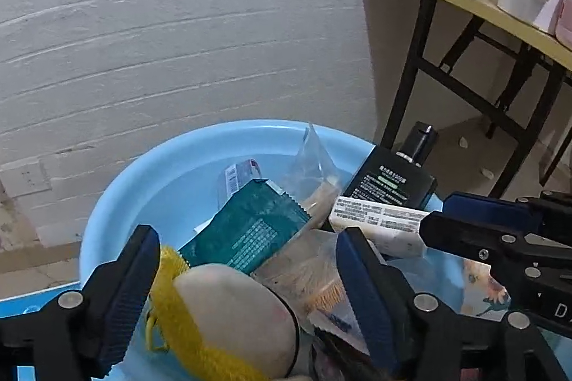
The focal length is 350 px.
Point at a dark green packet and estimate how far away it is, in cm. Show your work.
Position in the image: (258, 218)
Edge pixels: (219, 210), (267, 258)
Apparent size = √((267 - 219)² + (258 - 210)²) = 68 px
True size ≈ 4.8 cm
Distance from the camera = focal length × true size / apparent size = 350 × 4.8 / 68 = 24.7 cm
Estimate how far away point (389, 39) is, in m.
0.889
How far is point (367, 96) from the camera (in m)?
0.986
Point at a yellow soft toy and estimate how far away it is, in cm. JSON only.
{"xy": [233, 335], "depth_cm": 13.0}
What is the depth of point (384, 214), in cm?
19.1
